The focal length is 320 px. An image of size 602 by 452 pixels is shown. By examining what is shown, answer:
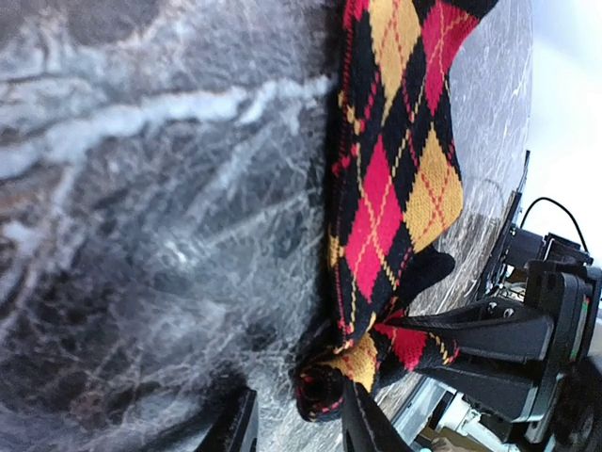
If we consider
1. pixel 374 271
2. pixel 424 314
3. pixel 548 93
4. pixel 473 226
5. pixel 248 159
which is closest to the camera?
pixel 248 159

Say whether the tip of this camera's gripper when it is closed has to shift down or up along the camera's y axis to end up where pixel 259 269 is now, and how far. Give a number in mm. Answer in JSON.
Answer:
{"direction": "up", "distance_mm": 43}

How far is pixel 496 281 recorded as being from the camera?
45.5 cm

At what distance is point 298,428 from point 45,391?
0.119m

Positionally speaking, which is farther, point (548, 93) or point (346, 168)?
point (548, 93)

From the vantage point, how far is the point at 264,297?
85 millimetres

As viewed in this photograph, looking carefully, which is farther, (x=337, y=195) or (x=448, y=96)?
(x=448, y=96)

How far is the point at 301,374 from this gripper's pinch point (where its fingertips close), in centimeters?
1.9

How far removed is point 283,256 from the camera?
0.085 meters

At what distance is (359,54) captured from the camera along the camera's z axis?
0.069 meters

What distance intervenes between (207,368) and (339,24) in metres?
0.096

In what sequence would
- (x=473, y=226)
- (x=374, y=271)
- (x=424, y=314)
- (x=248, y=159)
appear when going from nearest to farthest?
(x=248, y=159), (x=374, y=271), (x=424, y=314), (x=473, y=226)

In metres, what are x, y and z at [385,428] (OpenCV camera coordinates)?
(0.022, 0.047, 0.063)

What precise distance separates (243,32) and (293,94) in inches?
0.76

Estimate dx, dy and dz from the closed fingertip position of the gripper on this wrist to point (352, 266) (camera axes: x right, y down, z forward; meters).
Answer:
(0.016, -0.042, 0.009)

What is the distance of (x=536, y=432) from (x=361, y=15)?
0.629 feet

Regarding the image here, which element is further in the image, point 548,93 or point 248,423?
point 548,93

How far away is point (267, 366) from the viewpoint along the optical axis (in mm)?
97

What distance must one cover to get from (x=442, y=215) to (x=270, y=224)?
0.092 m

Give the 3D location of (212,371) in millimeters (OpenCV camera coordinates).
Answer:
(-22, 39, 80)

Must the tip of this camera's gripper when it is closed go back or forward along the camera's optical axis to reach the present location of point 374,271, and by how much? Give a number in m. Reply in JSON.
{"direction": "forward", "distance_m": 0.022}

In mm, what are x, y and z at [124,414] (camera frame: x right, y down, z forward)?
(-41, 46, 63)

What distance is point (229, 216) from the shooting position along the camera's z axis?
0.068 metres

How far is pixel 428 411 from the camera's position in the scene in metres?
0.573

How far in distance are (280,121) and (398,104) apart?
44 mm

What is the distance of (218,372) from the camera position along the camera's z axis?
0.269ft

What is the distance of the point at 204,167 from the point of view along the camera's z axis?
60mm
